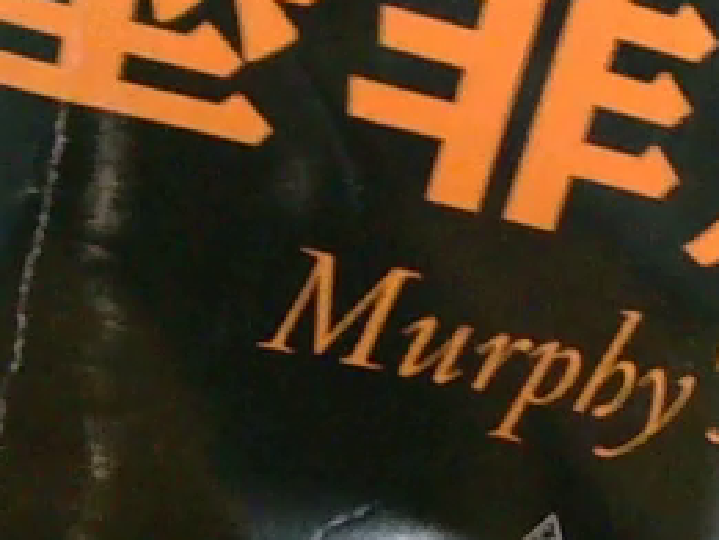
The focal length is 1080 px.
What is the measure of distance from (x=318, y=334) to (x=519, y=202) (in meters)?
0.020

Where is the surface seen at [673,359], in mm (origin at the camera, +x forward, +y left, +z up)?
(94, -28, -8)

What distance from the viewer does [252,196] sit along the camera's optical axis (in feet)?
0.282

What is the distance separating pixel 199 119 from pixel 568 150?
1.16 inches

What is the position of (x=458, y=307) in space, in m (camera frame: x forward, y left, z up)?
(0.090, -0.008, -0.003)

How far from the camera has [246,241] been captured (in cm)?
8.7

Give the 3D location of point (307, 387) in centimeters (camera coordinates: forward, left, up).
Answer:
(9.1, 0.4, -1.0)

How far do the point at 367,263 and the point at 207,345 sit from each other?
0.015 m

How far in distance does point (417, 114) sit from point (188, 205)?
0.019 m

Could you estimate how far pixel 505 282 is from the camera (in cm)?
9.0

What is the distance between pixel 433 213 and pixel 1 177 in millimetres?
34

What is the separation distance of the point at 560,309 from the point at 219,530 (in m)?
0.035

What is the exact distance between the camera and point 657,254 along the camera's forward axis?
0.297 ft

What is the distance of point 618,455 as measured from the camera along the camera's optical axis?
9.6 centimetres

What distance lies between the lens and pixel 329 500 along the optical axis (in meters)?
0.094

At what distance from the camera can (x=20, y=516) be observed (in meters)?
0.093

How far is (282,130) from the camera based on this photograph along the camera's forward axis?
85mm

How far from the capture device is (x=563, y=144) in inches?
3.42
